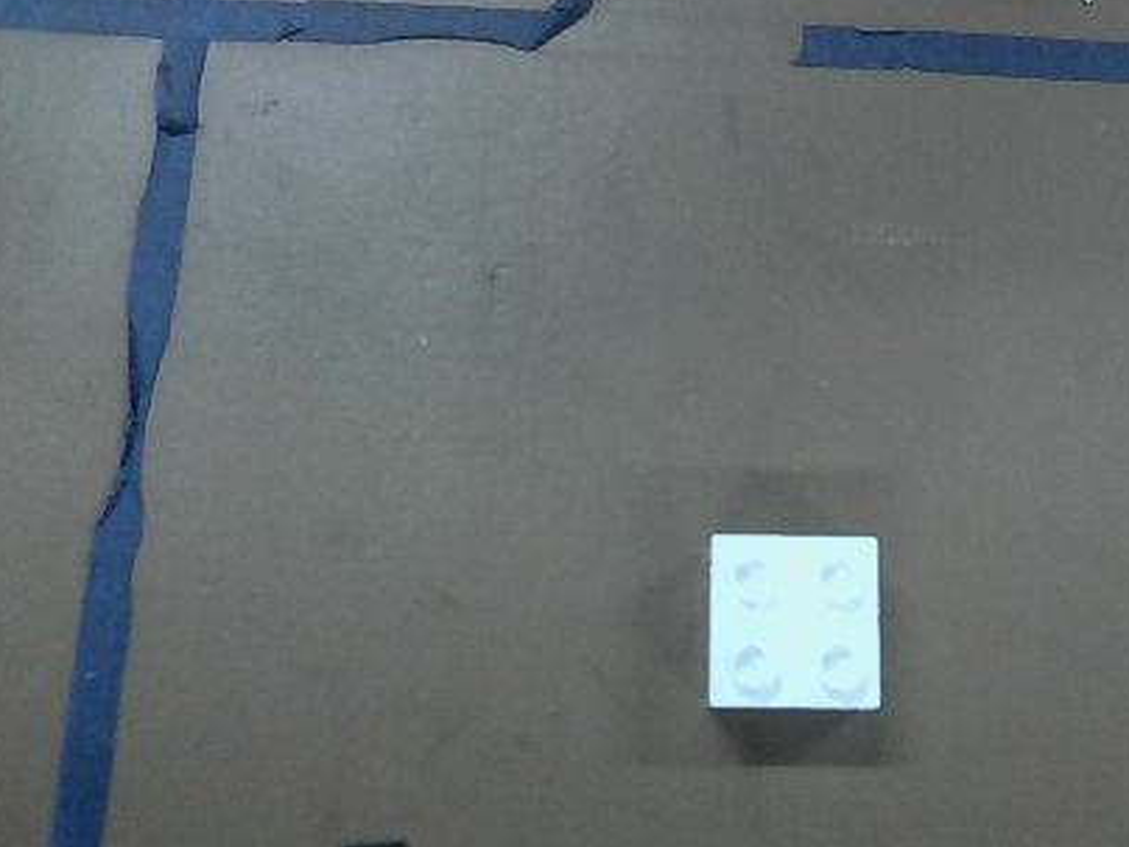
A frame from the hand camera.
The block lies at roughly 10 inches from the camera.
